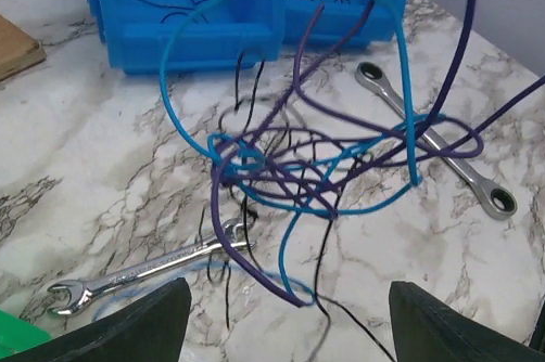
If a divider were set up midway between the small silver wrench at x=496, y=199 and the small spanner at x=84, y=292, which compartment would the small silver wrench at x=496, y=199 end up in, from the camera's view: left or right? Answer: right
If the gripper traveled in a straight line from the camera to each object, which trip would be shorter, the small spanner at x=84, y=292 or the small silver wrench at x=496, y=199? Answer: the small spanner
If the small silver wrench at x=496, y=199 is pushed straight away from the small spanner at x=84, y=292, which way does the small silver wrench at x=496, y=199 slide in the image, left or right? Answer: right
